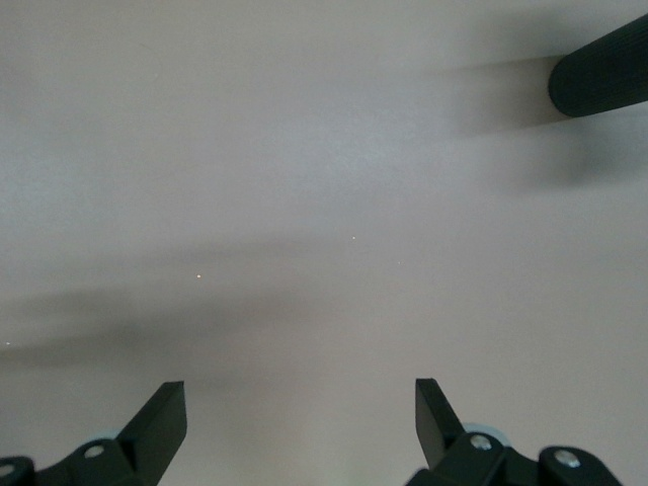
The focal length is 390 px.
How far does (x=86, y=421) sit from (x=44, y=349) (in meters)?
0.135

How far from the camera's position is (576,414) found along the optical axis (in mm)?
667

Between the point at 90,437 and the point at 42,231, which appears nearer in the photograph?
the point at 42,231

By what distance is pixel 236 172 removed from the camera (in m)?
0.586

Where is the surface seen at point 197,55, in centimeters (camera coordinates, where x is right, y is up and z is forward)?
(-18.5, 27.2, 55.9)

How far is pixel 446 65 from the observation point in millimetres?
576

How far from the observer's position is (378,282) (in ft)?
2.032

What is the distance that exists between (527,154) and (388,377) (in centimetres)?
41.5

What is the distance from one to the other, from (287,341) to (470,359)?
0.303m

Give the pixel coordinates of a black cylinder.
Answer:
[599,75]

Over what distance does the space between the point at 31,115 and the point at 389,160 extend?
0.525m

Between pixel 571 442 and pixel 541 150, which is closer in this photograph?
pixel 541 150

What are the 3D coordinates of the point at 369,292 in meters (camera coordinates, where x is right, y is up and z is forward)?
(0.067, -0.075, 0.621)

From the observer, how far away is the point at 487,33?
0.572 m

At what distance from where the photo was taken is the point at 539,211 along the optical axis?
2.015ft

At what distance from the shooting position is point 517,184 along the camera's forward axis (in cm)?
60.7

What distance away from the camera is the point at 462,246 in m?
0.617

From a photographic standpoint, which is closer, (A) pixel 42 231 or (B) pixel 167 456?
(B) pixel 167 456
